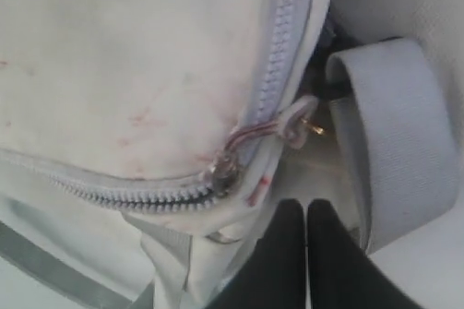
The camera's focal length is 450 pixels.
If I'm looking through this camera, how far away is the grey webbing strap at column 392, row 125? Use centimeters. 17.4 cm.
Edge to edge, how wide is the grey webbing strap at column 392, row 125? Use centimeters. 4.4 cm.
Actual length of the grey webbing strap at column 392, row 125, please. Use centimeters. 7.7 cm.
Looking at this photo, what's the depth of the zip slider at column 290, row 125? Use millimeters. 177 mm.
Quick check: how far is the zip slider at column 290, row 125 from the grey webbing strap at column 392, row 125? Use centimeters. 3.9 cm.
